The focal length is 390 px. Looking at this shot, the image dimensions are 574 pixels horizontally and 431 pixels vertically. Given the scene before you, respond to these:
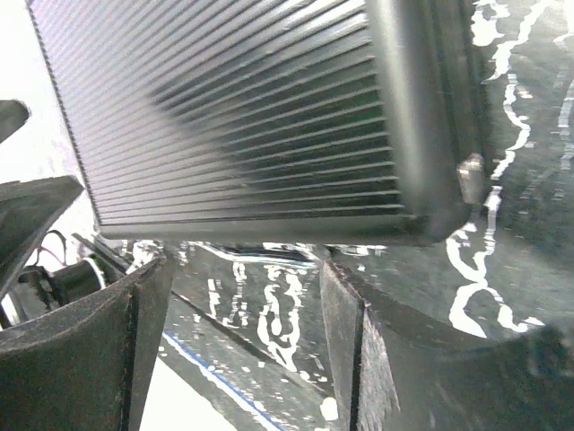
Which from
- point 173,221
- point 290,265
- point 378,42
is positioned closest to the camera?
point 378,42

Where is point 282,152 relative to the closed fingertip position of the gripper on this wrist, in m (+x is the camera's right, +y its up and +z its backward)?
(0.015, 0.045, -0.012)

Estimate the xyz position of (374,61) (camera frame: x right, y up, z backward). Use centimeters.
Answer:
(2.7, 4.8, -12.3)

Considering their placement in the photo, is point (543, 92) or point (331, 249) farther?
point (331, 249)

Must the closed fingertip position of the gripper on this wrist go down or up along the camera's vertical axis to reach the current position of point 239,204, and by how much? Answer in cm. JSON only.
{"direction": "up", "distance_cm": 2.5}

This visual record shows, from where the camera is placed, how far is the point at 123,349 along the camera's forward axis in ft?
0.32

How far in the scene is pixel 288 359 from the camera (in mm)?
311

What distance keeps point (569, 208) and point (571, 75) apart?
5.0 centimetres

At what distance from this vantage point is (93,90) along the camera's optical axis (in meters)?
0.26

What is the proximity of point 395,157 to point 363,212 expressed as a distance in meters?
0.02

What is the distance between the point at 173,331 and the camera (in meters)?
0.45

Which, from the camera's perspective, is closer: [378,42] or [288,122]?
[378,42]

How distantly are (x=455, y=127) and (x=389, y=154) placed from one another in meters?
0.03

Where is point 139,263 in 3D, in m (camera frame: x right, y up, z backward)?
(-0.175, -0.057, -0.449)

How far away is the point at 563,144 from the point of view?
153mm

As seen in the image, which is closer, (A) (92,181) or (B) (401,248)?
(B) (401,248)

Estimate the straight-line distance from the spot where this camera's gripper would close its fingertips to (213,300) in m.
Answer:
0.23

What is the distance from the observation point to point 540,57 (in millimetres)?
150

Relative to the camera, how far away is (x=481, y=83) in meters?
0.16

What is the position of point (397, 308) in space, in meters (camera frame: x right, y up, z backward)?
(0.026, -0.022, -0.095)

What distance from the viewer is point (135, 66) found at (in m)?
0.21

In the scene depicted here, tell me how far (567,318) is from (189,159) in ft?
0.62

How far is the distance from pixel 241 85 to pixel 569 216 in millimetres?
142

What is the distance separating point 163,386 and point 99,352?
501 mm

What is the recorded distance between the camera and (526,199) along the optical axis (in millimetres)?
167

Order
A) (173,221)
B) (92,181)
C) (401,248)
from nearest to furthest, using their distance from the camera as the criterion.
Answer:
(401,248) < (173,221) < (92,181)

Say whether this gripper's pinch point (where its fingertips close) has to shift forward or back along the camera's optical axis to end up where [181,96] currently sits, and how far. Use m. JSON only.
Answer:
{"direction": "forward", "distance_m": 0.045}
